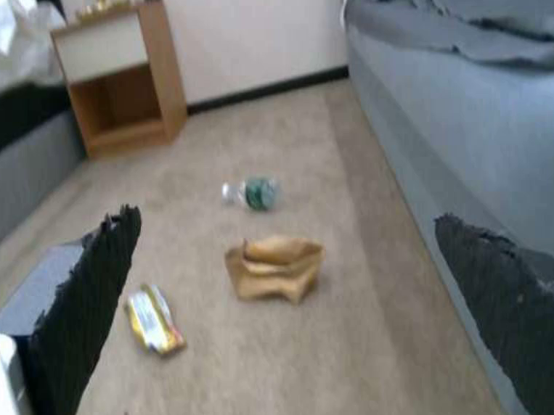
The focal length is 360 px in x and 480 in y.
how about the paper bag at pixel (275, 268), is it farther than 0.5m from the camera Yes.
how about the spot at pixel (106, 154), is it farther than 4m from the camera No.
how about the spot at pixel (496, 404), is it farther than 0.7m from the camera No.
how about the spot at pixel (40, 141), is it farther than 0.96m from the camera Yes.
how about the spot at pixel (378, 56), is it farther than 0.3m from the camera Yes.
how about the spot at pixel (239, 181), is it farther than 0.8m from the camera Yes.
